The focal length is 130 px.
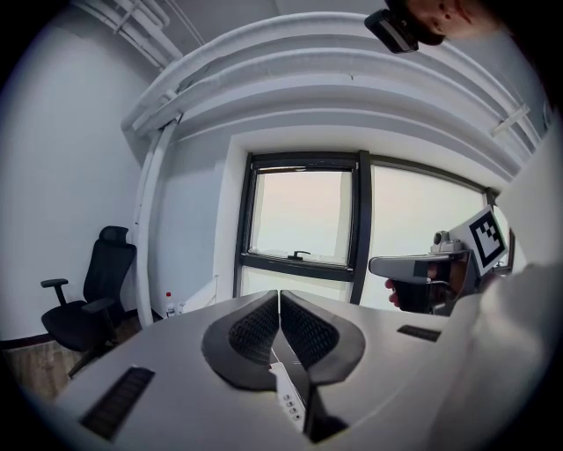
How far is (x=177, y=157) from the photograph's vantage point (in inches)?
39.66

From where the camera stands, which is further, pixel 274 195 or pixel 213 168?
pixel 274 195

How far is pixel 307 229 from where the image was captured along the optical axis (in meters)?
1.017

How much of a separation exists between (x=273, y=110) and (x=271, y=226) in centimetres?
88.5

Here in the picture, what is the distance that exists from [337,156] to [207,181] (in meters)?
0.978

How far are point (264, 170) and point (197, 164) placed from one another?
0.549 metres

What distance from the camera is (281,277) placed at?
3.382ft

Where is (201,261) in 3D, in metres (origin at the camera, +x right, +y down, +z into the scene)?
(-0.532, 0.243, 0.812)

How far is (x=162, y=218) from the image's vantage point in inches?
39.26

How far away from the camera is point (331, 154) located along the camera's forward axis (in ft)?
2.975

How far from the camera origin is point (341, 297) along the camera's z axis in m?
0.894

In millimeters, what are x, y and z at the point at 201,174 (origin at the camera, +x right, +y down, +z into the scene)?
(-587, -382, 877)

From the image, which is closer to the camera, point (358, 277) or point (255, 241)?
point (358, 277)

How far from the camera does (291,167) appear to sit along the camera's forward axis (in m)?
0.993

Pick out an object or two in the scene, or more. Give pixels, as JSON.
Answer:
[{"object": "black office chair", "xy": [88, 299]}]

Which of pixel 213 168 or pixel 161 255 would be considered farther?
pixel 161 255

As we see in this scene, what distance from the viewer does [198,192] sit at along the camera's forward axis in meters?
0.865

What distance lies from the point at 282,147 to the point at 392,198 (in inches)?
37.09
